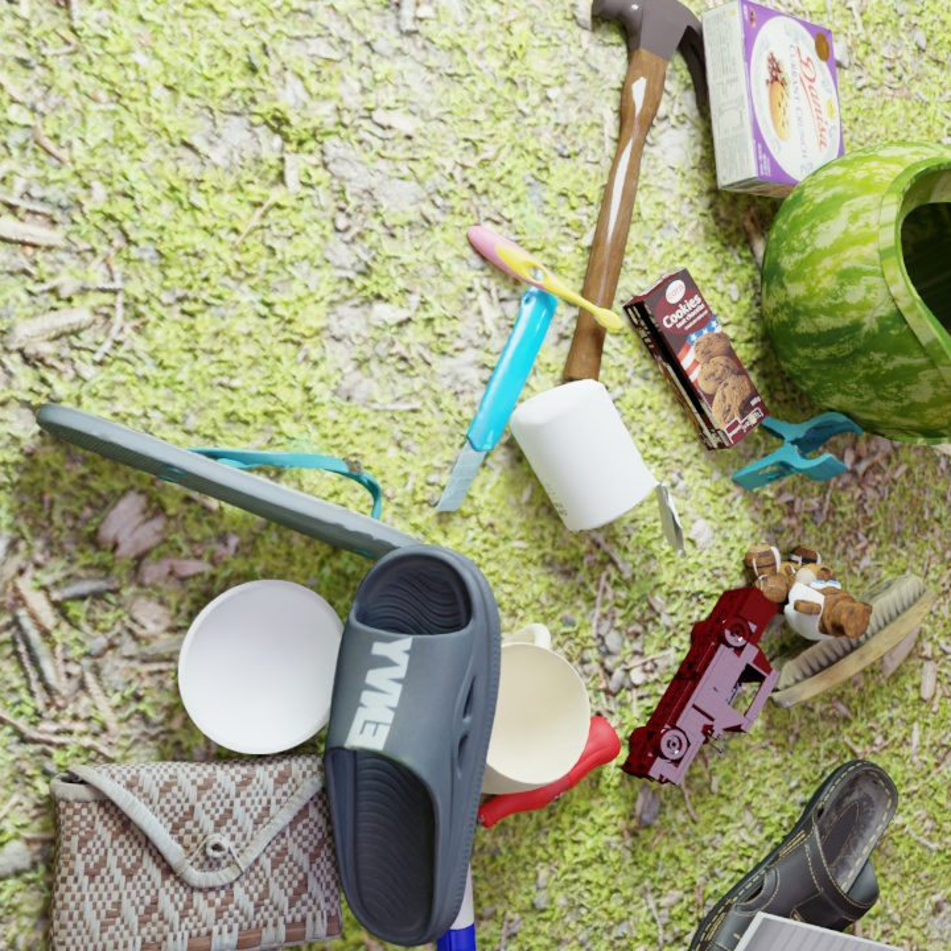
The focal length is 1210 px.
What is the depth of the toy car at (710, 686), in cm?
95.6
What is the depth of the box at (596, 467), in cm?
90.5
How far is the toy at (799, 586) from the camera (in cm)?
99.2
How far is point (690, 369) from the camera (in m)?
0.97
